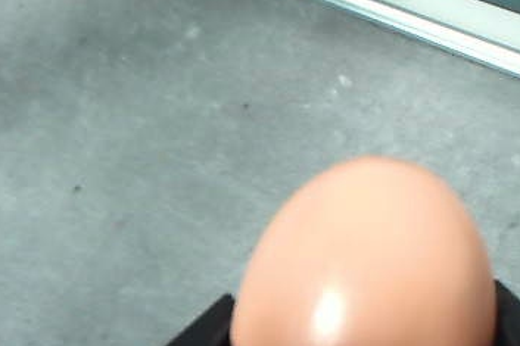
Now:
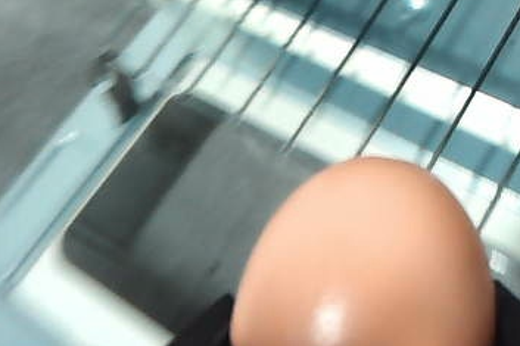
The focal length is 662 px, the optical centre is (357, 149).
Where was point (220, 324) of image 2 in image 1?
on the gripper
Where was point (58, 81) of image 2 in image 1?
out of view
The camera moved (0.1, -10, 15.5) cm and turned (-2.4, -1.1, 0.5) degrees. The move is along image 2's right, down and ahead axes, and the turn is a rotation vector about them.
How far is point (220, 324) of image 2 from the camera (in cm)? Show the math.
Match in image 1: it moves with the camera, so can't triangulate
Depth by eye: about 10.5 cm
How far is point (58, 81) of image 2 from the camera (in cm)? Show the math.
Match in image 1: out of view, so can't triangulate
Depth by eye: about 34.9 cm
